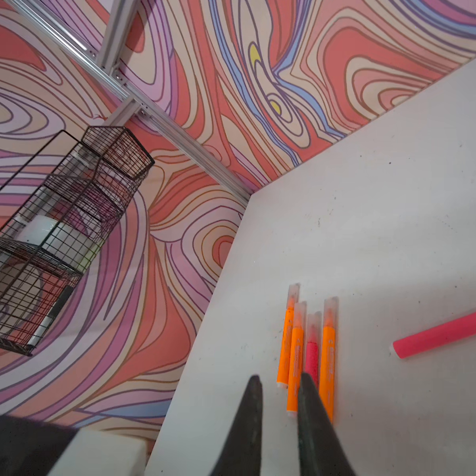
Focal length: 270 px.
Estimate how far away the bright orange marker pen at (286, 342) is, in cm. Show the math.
True span ≈ 13.9 cm
Opposite edges: (281, 387), (294, 284)
Span in the image = √((294 − 281)² + (387 − 284)²) = 104 px
Depth = focal length × true span ÷ span in the image = 270 × 13.9 ÷ 104 = 36.1 cm
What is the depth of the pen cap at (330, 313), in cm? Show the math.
True span ≈ 3.6 cm
Opposite edges: (330, 326), (331, 297)
Span in the image = √((331 − 330)² + (326 − 297)²) = 29 px
Depth = focal length × true span ÷ span in the image = 270 × 3.6 ÷ 29 = 33.5 cm
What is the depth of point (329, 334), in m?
0.321
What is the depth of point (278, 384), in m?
0.349
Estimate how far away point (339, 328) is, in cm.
32.8
